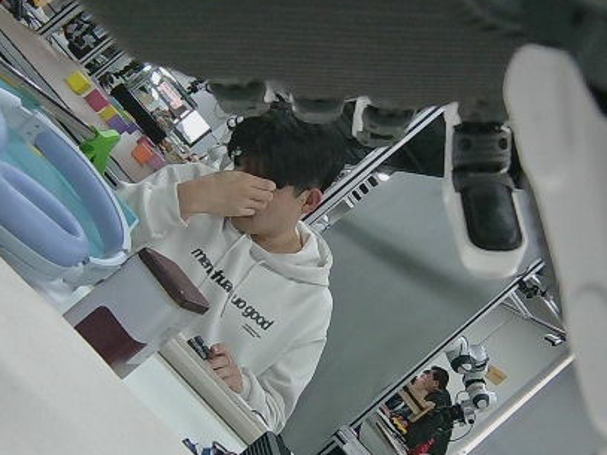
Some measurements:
Can you estimate how far the spot at <284, 337> is from the seated person near <261, 309>?
(A) 1 cm (B) 4 cm (C) 8 cm (D) 2 cm
-> C
Estimate the extra distance from the camera to the seated person near <261, 309> compared with the spot at <151, 315>.
(A) 30 cm (B) 18 cm (C) 50 cm (D) 83 cm
-> D
What's the extra depth of the spot at <284, 337> beyond the spot at <580, 46>?
(A) 133 cm (B) 258 cm
-> A
How far does the camera sit from the spot at <90, 384>?
(A) 85 cm (B) 407 cm (C) 39 cm (D) 186 cm
-> C
Does the spot at <583, 124> appear deeper in the image than the spot at <0, 193>?
(A) Yes (B) No
-> B
